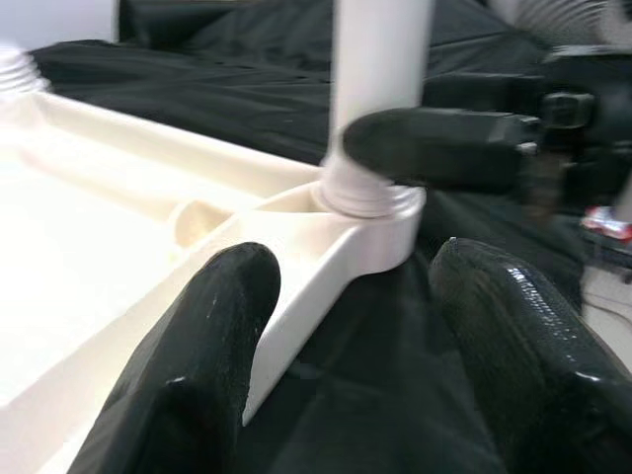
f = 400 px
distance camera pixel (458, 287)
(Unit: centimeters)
The depth is 8.2 centimeters.

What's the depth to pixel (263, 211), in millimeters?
Roughly 198 millimeters.

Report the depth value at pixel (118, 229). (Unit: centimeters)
22.5 centimeters or so.

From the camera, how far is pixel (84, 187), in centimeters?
25.5 centimeters or so.

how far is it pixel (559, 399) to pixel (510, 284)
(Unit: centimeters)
That's roughly 2.0 centimeters.

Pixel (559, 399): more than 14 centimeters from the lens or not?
no

